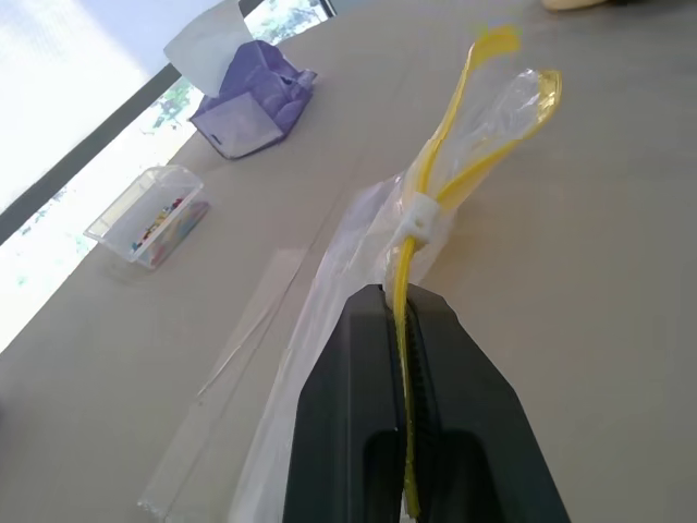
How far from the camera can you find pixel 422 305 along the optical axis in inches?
3.08

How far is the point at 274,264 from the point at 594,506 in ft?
0.740

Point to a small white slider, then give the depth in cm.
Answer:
(419, 217), 9.1 cm

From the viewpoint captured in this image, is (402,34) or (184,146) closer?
(402,34)

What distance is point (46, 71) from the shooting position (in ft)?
2.166

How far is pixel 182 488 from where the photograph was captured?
0.208 meters

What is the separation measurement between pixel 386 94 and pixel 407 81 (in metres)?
0.022

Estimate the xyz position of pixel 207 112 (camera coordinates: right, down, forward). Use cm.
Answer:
(-14.4, -15.5, 44.0)

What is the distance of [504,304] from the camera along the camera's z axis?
0.180m

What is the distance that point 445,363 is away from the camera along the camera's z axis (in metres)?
0.067

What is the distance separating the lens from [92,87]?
0.703 metres

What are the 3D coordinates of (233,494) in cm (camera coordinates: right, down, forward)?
(-5.1, 10.2, 19.0)

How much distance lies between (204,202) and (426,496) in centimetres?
40.8

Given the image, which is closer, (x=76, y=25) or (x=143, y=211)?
(x=143, y=211)

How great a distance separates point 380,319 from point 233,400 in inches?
7.11

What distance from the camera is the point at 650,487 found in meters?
0.117

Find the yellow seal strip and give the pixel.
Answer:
[480,171]

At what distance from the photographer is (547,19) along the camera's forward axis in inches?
12.57

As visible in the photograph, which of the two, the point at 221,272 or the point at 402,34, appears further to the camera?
the point at 402,34
